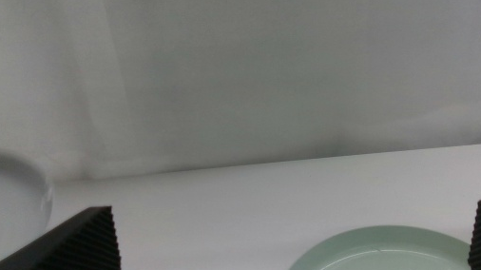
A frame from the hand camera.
| gripper advance to level with the mint green bowl at 389,258 (centimeters) | 23.3 |
| Vertical direction from the gripper's centerline to the mint green bowl at 389,258 in wrist view | down |
| sideways offset of the mint green bowl at 389,258 from fingertips (centimeters) | right: 9.5 |
